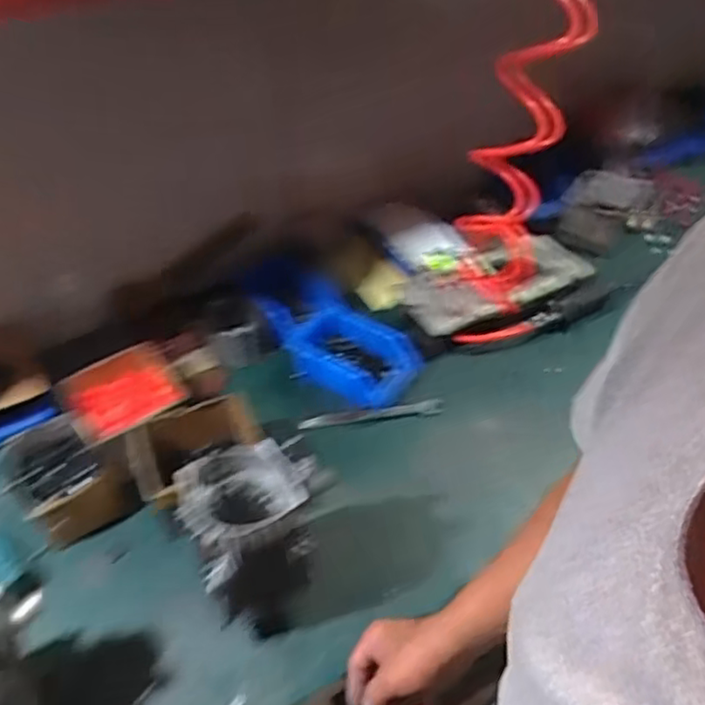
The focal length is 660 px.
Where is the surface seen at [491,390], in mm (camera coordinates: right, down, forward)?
(228, 62, 1088)

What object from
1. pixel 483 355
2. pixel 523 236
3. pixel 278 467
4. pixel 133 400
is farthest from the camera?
pixel 523 236

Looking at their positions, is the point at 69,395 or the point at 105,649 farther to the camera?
the point at 69,395

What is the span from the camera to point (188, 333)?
1142 mm

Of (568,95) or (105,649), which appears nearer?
(105,649)

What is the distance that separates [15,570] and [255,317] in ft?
1.826

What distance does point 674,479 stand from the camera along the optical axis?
0.819 feet

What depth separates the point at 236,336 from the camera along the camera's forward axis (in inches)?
44.56

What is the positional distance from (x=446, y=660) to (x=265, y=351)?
2.267 feet

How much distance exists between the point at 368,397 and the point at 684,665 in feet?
2.795

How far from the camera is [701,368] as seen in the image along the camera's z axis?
26.6 cm

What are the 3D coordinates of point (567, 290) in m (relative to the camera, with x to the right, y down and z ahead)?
(0.388, -0.111, 1.198)

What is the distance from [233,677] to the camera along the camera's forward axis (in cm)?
77.3

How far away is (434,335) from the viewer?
43.79 inches

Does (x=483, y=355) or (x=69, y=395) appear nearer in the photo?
(x=69, y=395)

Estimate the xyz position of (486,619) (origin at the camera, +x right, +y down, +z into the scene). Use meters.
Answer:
(0.118, 0.236, 0.587)

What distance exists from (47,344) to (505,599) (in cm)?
99.4

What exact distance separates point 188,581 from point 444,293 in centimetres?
62.1

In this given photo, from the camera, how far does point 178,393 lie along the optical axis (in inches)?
40.05

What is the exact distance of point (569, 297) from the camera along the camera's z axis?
1.195m

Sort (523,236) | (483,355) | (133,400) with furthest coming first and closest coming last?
(523,236)
(483,355)
(133,400)

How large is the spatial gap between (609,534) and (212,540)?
1.597 ft

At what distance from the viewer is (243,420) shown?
3.351 feet
